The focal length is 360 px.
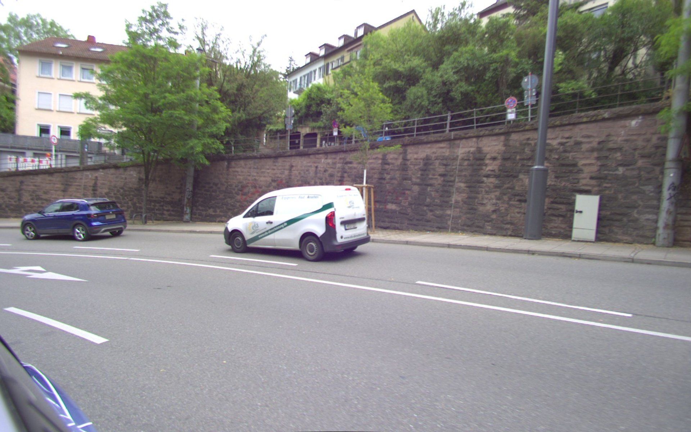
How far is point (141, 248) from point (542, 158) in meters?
13.2

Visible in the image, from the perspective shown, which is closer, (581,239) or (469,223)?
(581,239)

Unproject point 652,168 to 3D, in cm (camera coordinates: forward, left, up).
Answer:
(1039, -903, 130)

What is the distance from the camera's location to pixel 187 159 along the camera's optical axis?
17467 millimetres

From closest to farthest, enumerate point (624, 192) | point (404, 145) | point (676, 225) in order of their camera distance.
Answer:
point (676, 225) < point (624, 192) < point (404, 145)

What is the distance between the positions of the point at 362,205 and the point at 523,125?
25.8 ft

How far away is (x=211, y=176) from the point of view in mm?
20376

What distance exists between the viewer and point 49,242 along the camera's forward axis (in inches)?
542

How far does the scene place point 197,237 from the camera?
14091 millimetres

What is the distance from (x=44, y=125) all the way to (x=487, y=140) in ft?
130

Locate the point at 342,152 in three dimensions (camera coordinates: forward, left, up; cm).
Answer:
(1720, -9, 290)

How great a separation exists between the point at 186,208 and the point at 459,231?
14843 mm

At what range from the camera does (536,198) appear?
1139cm

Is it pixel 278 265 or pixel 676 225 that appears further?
pixel 676 225

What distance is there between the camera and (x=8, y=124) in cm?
3877

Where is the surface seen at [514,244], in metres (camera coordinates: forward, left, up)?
(9.79, -4.76, -0.78)

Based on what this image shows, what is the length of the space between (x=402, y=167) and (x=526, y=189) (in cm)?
500

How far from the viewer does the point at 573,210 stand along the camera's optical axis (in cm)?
1157

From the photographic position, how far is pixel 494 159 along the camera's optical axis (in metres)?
13.4

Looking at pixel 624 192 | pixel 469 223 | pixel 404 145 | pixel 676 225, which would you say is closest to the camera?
pixel 676 225

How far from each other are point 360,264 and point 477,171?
25.7 feet

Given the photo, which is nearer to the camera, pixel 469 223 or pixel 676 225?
pixel 676 225

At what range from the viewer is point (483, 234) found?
1320 cm
